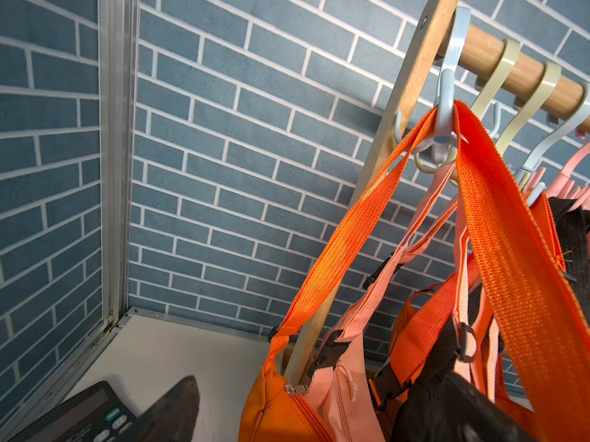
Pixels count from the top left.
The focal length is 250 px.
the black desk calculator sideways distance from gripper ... Left by 31.0cm.
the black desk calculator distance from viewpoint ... 33.6cm.
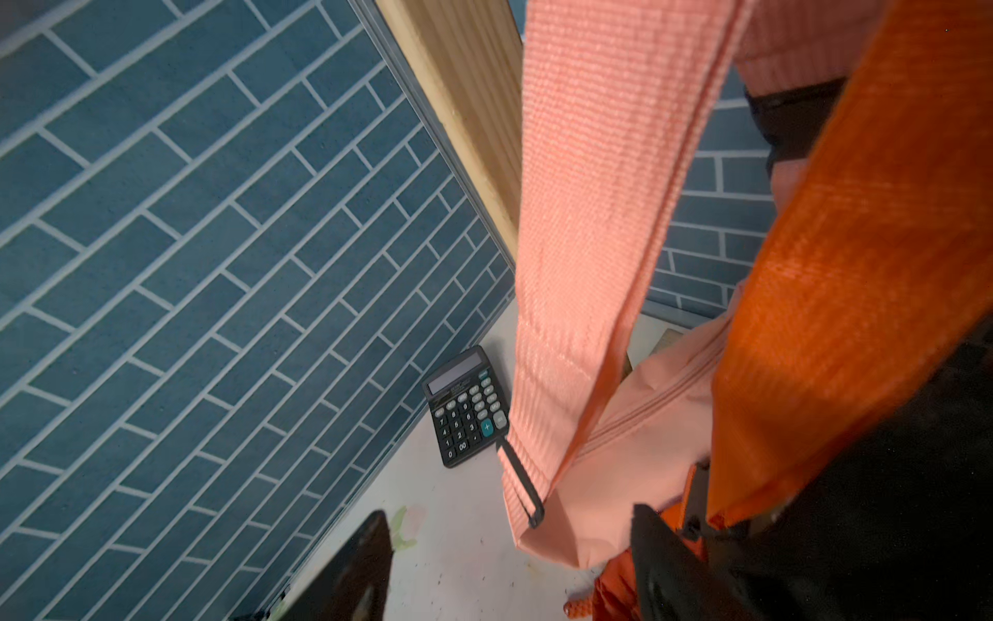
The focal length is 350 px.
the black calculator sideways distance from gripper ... Left by 5.4cm.
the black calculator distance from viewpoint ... 52.7cm.
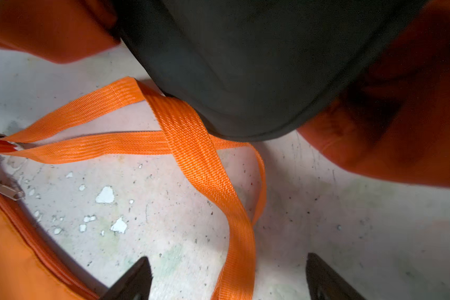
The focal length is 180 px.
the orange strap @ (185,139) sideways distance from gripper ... Left by 2.5cm.
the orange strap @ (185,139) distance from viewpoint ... 11.2cm.
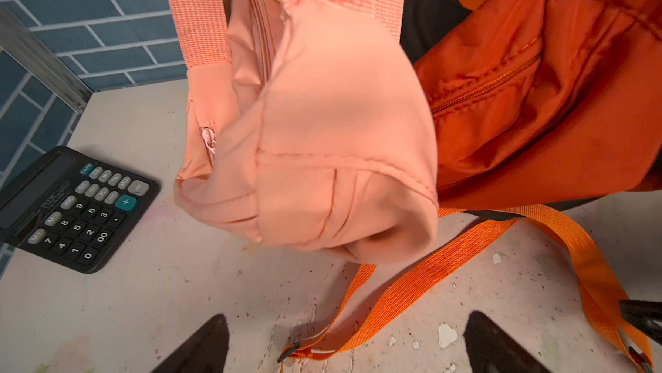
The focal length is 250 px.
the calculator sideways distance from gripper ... Left by 33.8cm.
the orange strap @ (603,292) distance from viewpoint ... 22.6cm.
